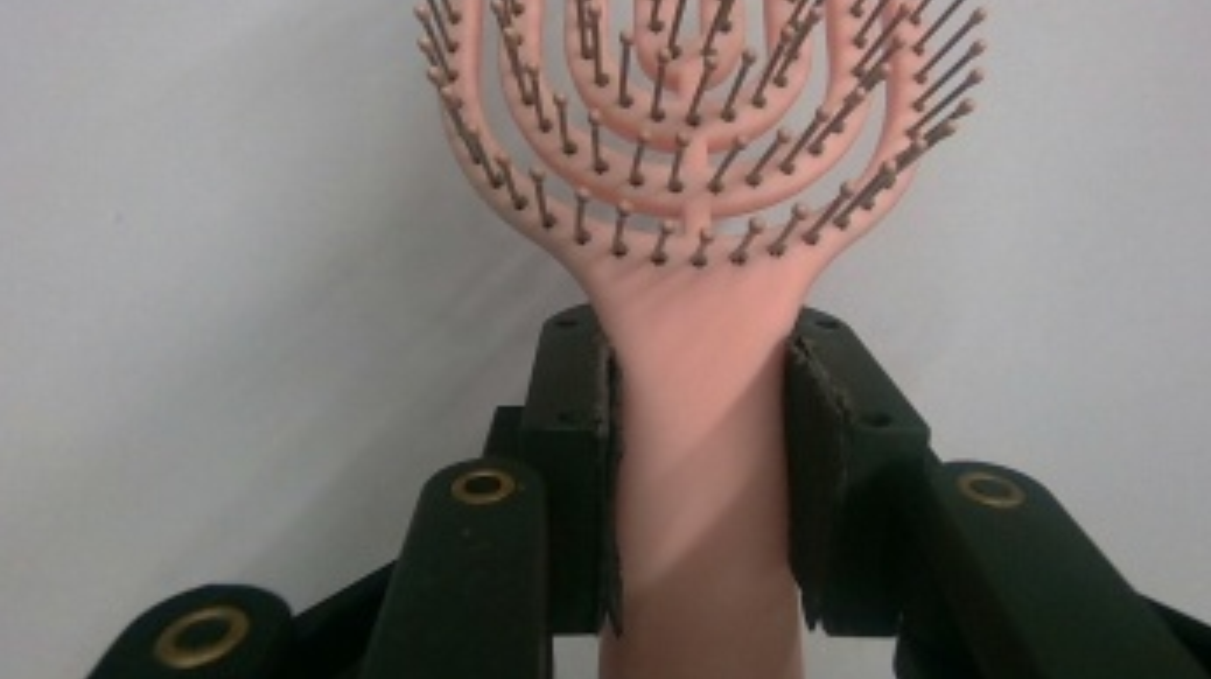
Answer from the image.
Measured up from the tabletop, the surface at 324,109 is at 0.0 cm.
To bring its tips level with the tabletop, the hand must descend 4.4 cm.
